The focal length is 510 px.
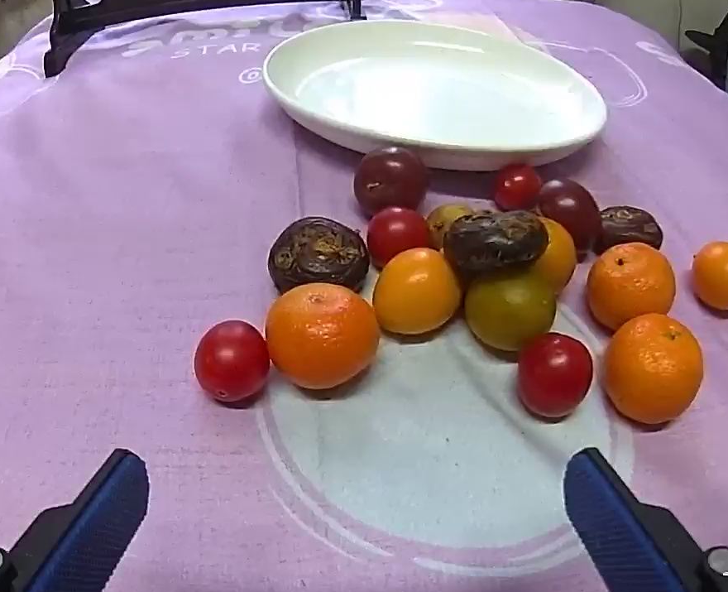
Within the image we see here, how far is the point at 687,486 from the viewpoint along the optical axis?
16.9 centimetres

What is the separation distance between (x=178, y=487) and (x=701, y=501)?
20.8 centimetres

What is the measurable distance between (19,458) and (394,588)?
156 mm

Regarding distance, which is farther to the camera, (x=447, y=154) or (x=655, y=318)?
(x=447, y=154)

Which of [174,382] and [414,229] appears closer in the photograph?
[174,382]

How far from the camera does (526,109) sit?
0.374 m

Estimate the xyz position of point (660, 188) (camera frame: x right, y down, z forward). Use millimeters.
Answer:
(214, -79, 317)

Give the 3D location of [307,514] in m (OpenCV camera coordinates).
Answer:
(-0.019, 0.075, 0.163)

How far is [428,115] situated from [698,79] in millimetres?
406

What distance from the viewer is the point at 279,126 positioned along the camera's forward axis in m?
0.340

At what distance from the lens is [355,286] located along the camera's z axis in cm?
22.6

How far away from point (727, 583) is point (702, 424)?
0.164m

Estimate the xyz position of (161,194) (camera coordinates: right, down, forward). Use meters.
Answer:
(-0.121, -0.062, 0.285)

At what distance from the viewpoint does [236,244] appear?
0.257 meters

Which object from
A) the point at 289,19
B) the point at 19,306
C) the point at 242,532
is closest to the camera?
the point at 242,532

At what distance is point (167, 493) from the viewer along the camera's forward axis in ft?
0.542

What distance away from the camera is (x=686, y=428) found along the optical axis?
0.616ft

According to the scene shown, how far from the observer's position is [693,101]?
0.430 m

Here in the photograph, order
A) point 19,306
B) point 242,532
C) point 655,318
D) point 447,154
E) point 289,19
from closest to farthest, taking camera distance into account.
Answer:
point 242,532, point 655,318, point 19,306, point 447,154, point 289,19

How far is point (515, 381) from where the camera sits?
205mm

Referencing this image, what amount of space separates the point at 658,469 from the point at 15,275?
13.04 inches

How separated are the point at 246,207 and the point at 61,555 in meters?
0.231
